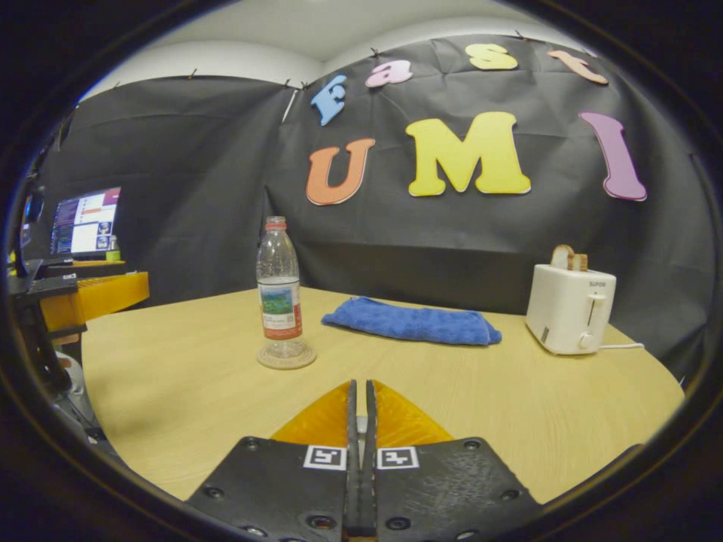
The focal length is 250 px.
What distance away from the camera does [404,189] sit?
0.793m

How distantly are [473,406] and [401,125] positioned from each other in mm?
975

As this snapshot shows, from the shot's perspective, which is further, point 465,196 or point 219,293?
point 219,293

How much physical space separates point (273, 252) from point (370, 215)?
2.024 feet

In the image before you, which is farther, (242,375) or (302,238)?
(302,238)

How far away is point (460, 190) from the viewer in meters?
0.663

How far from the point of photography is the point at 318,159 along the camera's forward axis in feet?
3.538

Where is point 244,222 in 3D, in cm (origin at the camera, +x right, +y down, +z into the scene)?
(-64.9, -32.3, 125.6)

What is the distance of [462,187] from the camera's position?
65.9cm

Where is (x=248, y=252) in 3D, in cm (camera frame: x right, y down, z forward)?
(-63.2, -13.1, 128.6)

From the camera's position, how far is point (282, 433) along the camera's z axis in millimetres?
75

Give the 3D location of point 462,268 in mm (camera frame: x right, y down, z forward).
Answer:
(295, -15, 686)

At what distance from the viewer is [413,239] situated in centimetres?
78.0

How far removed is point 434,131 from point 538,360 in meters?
0.803

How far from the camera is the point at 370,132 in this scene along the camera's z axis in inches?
34.71

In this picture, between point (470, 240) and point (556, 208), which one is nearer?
point (556, 208)

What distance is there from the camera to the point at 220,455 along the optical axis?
0.388 ft

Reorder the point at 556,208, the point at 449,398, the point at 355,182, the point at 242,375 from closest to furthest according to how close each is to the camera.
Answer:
1. the point at 449,398
2. the point at 242,375
3. the point at 556,208
4. the point at 355,182

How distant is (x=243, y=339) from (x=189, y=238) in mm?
988

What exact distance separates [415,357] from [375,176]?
0.757 m

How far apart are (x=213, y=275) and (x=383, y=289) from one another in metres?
0.908

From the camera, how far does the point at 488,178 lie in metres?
0.600

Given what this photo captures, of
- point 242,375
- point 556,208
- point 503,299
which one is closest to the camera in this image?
point 242,375
